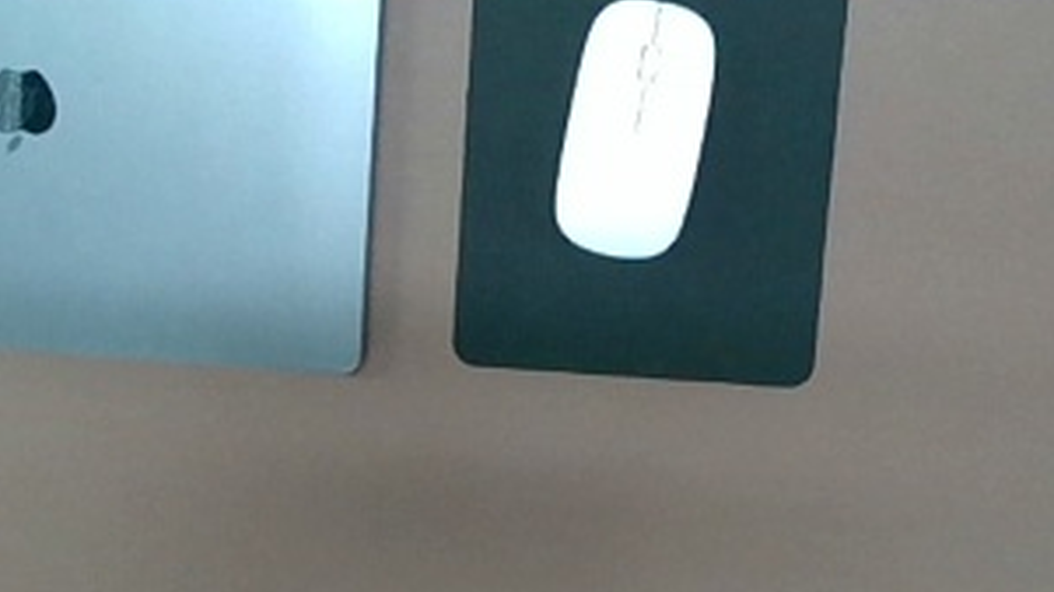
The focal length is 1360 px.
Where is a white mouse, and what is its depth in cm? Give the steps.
Location: (646, 57)
Opposite edges: (611, 257), (659, 2)
Apparent span = √((659 - 611)² + (257 - 2)²) = 259 px
Actual span ≈ 11.5 cm
Depth = focal length · actual span / apparent span = 1360 · 11.5 / 259 = 60.4 cm
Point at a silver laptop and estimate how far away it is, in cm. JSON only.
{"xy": [8, 110], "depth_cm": 59.3}
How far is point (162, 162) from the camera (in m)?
0.596
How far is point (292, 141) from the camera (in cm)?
59.4
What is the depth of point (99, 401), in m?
0.621
